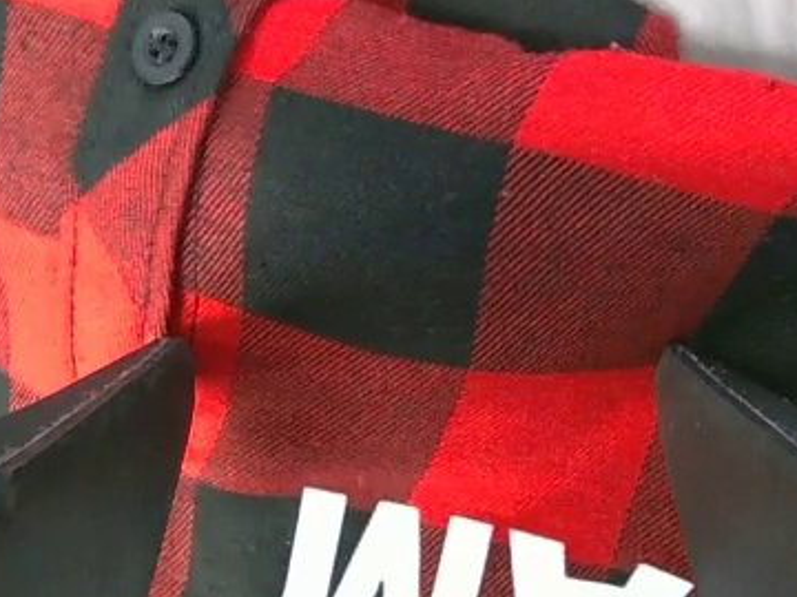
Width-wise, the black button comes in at 12 mm.
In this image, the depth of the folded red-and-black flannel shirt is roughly 135 mm.
